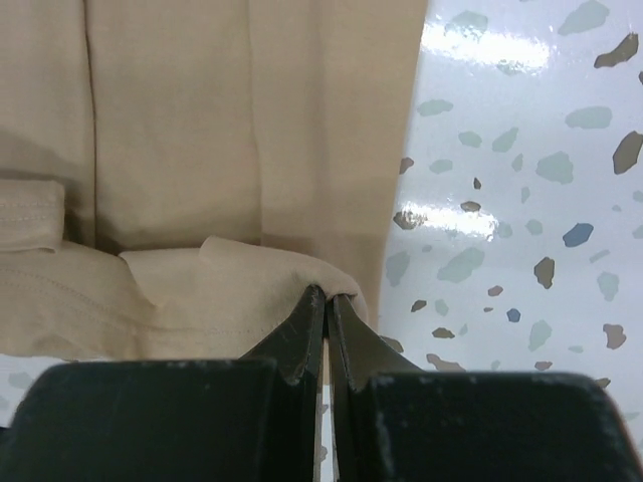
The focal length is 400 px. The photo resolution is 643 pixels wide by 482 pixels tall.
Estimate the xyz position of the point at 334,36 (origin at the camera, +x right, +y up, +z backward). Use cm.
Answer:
(0.2, 9.6, -17.9)

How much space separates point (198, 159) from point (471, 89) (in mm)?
140

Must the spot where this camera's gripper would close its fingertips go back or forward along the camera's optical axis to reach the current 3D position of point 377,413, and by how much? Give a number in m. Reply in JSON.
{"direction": "back", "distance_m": 0.117}

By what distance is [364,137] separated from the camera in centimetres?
19.5

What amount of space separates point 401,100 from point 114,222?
16.6 centimetres

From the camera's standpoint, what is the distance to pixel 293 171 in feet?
0.658

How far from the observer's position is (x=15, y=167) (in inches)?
8.27

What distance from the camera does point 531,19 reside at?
17.4 centimetres

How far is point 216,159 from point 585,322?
228 millimetres

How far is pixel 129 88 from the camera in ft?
0.636

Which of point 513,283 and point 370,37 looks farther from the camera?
point 513,283

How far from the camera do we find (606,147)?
19.2cm

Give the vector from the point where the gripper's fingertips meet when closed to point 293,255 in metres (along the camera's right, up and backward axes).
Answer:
(-0.014, 0.014, -0.017)

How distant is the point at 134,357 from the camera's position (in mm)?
207

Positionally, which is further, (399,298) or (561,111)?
(399,298)

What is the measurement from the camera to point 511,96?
0.186m

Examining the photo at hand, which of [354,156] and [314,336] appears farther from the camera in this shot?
[354,156]

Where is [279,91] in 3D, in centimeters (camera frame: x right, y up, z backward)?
(-2.4, 7.4, -18.8)

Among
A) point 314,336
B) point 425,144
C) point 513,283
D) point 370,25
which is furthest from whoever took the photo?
point 513,283

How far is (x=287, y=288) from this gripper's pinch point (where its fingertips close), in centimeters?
2.6

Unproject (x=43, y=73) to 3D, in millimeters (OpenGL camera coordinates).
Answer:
(-139, 85, -190)

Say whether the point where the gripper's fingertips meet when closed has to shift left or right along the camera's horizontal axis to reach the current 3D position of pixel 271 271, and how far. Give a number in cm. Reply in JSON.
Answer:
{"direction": "left", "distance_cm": 2.4}

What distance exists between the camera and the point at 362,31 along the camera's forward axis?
178mm

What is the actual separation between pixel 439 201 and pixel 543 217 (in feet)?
0.182

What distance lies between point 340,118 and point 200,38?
0.247 ft

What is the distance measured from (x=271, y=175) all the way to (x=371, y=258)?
6.9cm

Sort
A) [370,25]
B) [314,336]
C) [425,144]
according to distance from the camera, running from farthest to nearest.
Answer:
[425,144] > [370,25] > [314,336]
